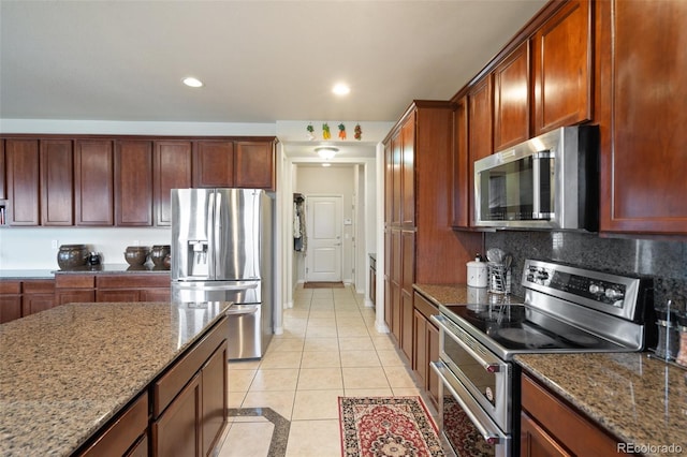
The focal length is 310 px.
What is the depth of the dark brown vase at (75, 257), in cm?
343.0
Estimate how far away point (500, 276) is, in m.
2.19
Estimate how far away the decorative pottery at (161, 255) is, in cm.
343.4
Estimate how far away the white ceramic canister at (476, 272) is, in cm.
227.3
